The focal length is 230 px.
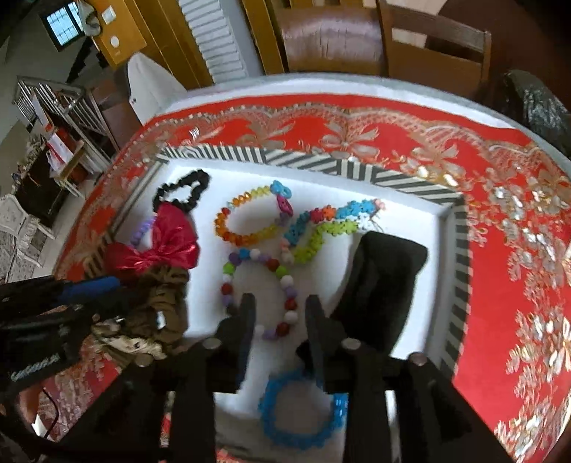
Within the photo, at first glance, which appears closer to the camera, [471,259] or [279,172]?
[471,259]

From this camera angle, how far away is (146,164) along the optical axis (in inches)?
12.15

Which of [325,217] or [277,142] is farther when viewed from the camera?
[277,142]

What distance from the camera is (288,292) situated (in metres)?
0.16

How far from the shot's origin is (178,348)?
15.3 cm

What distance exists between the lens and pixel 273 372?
0.447 feet

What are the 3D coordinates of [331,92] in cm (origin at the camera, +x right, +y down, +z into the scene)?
(7.4, -22.2, 30.6)

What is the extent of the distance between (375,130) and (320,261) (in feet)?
0.60

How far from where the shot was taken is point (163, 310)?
0.15 m

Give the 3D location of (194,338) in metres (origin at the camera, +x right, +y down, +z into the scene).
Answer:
(-0.073, 0.086, 0.157)

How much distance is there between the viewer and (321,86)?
1.052 feet

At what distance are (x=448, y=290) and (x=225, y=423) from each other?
0.19 metres

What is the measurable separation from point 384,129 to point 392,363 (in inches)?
10.28

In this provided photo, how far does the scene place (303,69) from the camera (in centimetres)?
68.2

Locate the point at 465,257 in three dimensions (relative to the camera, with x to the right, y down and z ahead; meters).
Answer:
(0.126, 0.016, 0.119)

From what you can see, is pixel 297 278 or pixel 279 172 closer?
pixel 297 278

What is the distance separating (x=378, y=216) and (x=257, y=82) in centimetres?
37.0

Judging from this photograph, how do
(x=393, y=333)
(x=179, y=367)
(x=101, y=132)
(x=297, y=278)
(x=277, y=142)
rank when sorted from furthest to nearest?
1. (x=101, y=132)
2. (x=277, y=142)
3. (x=297, y=278)
4. (x=393, y=333)
5. (x=179, y=367)

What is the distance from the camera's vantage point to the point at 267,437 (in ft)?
0.35

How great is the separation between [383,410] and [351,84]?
412 millimetres

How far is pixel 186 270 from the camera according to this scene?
0.18 meters

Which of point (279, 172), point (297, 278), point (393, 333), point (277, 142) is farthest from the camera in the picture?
point (277, 142)

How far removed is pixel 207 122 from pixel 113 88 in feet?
2.54
